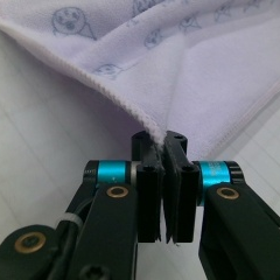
At what distance from the camera does point <193, 22> appear, in centimetres? No need to be exact.
Answer: 21
At what distance from the camera does the fabric @ <210, 64> appear, in centimetres? No need to be exact.
Answer: 20
At what distance from the camera does point <237, 83> appear, in centimetres? No need to be exact.
Answer: 20
At what distance from the camera does point <133, 181> appear, in centimetres? No need to be exact.
Answer: 8
